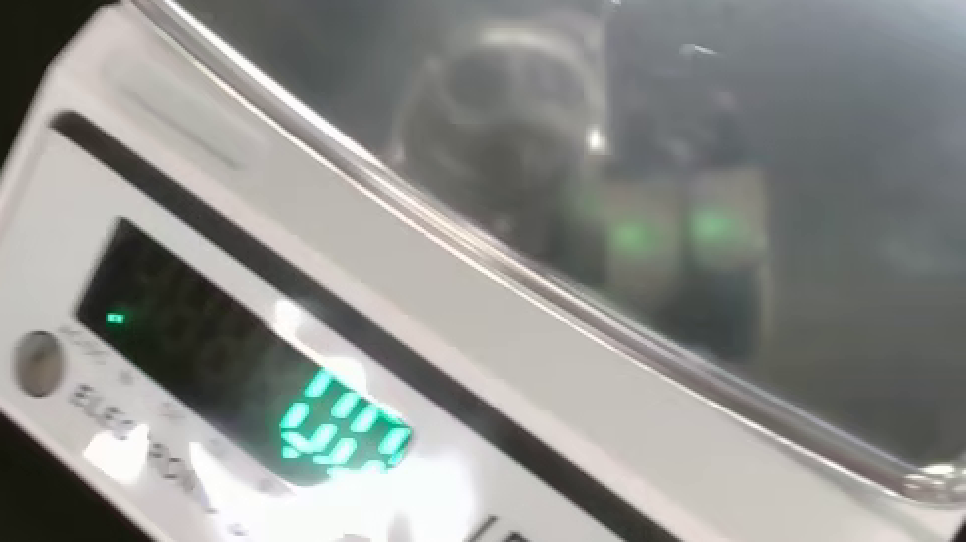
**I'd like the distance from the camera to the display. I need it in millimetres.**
approximately 245 millimetres

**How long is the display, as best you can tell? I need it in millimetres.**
approximately 72 millimetres

